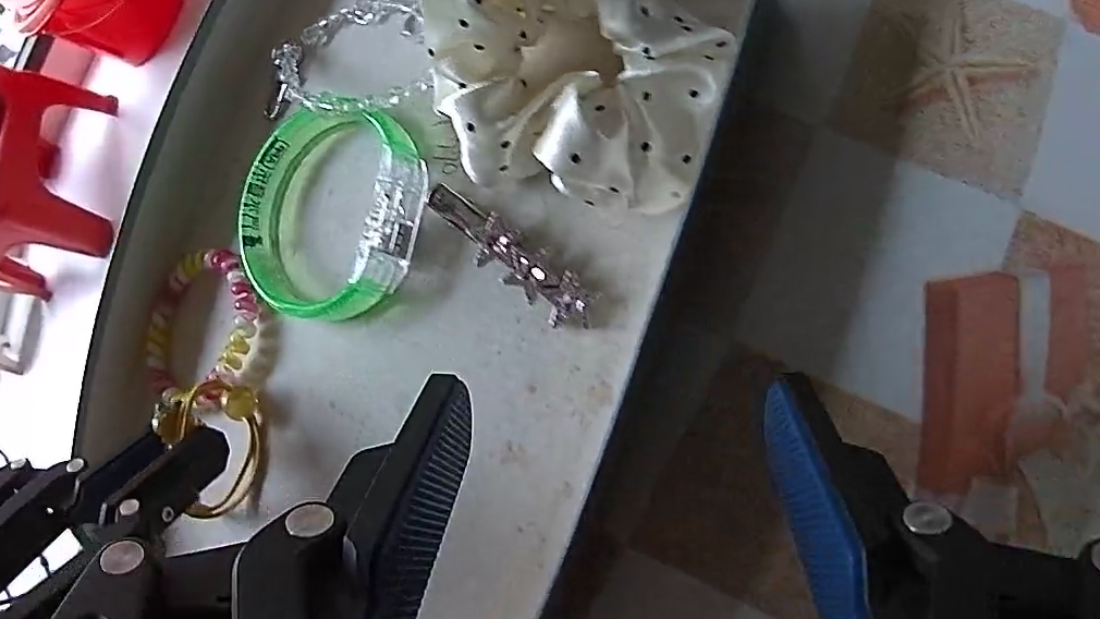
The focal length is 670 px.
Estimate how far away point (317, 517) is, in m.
0.075
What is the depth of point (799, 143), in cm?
18.9
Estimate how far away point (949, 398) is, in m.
0.161
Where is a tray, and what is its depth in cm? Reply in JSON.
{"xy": [339, 390], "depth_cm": 20.6}
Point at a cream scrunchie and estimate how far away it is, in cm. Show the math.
Location: (563, 65)
Opposite edges: (424, 38), (724, 85)
Size in pixels = √((724 − 424)² + (85 − 38)²) = 304 px
Actual size ≈ 8.5 cm
Distance from the camera = focal length × actual size ÷ size in pixels = 670 × 8.5 ÷ 304 = 18.7 cm
